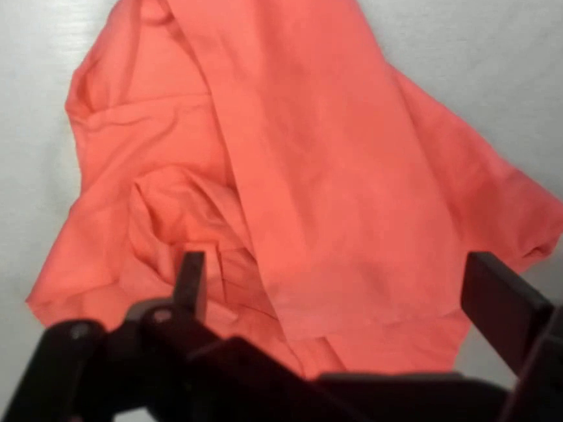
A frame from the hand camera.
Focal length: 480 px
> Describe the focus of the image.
Slightly soft and blurry.
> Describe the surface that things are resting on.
It is a plain, light grey surface.
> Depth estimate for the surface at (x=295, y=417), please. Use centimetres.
around 7.7 cm
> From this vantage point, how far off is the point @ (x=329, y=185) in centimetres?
around 33.6 cm
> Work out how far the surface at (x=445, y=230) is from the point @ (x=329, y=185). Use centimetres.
around 9.4 cm
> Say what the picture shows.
A crumpled, loosely folded piece of coral-red fabric lies on a pale surface, with dark gripper parts at the bottom of the view.
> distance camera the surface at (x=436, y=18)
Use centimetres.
around 34.9 cm
